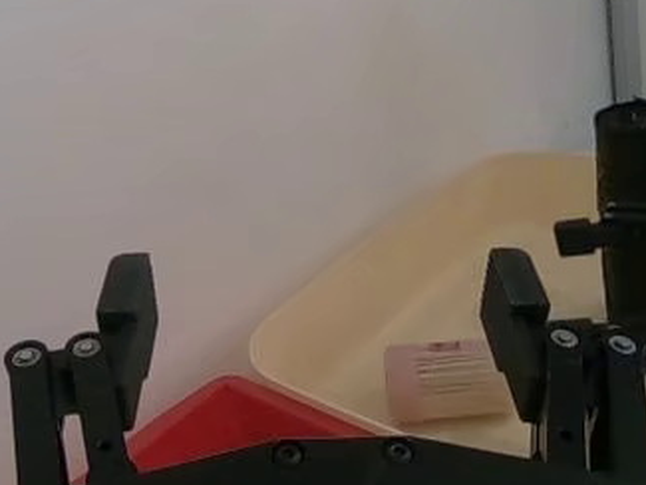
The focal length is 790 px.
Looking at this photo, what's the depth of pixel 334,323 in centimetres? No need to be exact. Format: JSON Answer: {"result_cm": 58}
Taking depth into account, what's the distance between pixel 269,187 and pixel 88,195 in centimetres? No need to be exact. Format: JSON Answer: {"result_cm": 15}
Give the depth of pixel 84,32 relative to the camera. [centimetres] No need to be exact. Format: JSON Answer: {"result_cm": 45}
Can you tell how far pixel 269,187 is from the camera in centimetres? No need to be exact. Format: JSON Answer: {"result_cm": 58}
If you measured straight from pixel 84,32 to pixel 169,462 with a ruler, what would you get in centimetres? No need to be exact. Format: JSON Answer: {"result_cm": 25}
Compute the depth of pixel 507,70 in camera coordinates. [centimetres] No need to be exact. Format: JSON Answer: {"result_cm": 79}
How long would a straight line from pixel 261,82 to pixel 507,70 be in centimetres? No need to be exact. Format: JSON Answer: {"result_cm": 34}
